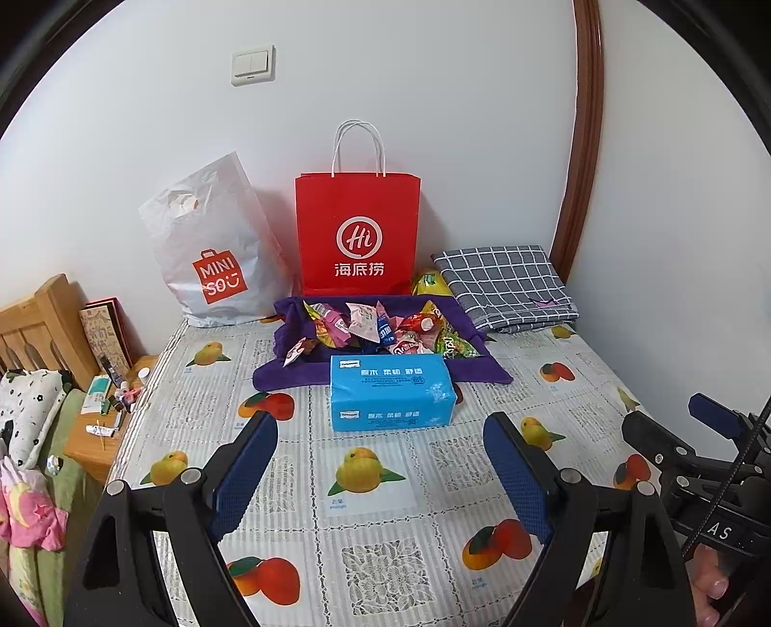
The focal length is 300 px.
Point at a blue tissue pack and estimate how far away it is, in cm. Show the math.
Pixel: (378, 392)
Opposite edges: (331, 393), (454, 391)
Apparent span = √((454 − 331)² + (393 − 391)²) = 123 px
Physical span ≈ 14.9 cm
Depth = focal length × physical span / apparent span = 300 × 14.9 / 123 = 36.3 cm
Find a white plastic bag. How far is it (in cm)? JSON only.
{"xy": [215, 247], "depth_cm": 43.8}
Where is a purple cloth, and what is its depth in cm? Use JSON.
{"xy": [312, 369], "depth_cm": 41.0}
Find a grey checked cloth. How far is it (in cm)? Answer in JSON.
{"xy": [507, 288], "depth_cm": 63.2}
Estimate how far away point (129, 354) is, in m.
0.65
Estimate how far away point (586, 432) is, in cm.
35.1
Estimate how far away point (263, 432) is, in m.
0.10
